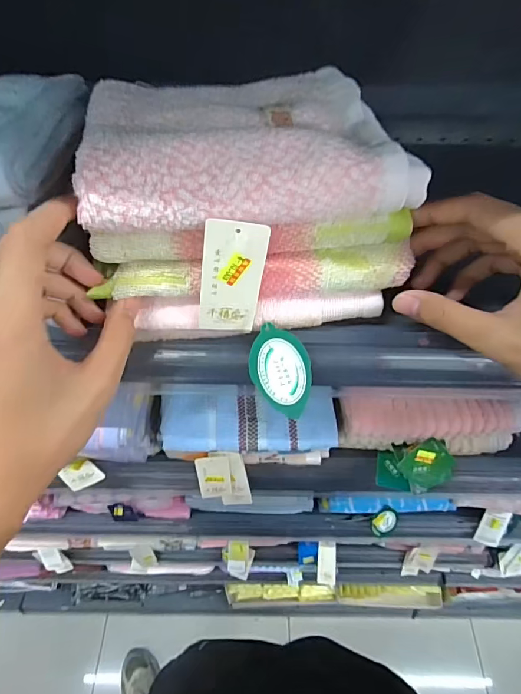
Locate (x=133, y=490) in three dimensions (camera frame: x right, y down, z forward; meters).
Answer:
(-0.185, 0.209, 0.613)

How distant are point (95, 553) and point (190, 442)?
81.0 centimetres

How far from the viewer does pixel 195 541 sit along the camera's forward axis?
0.808m

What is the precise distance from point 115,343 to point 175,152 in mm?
109

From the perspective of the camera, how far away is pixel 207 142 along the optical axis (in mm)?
223

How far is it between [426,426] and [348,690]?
293 mm

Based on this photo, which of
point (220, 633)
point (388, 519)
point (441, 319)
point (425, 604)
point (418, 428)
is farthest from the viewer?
point (220, 633)

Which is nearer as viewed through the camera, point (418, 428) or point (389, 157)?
point (389, 157)

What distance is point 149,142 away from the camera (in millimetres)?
219

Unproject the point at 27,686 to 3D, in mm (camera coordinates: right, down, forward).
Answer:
(-698, 1021, 1267)

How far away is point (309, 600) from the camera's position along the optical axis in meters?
1.235

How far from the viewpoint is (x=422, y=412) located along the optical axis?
43.0 centimetres

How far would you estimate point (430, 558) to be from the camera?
82.8 centimetres

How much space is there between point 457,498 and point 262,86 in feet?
1.953

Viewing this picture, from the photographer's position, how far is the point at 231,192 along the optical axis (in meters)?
0.220

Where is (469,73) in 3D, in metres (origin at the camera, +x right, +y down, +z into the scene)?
(0.362, -0.474, 0.731)

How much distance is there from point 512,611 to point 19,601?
152.7 centimetres

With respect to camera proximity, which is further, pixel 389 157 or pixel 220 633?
pixel 220 633

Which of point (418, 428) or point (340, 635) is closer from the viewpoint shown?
point (418, 428)

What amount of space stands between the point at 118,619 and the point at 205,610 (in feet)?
1.149

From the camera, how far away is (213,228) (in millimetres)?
224

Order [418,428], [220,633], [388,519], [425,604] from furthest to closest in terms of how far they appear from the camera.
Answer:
[220,633] → [425,604] → [388,519] → [418,428]

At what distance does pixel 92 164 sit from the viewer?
0.689 ft
